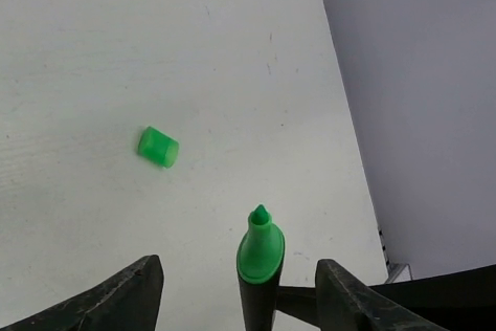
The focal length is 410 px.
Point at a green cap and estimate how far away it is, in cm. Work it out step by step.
Position in the image: (158, 148)
Edges: (140, 138), (175, 157)
Apparent size = √((175 - 140)² + (157 - 138)²) = 40 px
Actual size ≈ 3.4 cm
Depth = focal length · actual size / apparent size = 410 · 3.4 / 40 = 34.9 cm
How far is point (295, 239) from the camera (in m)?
0.516
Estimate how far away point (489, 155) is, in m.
0.617
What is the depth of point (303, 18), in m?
0.574
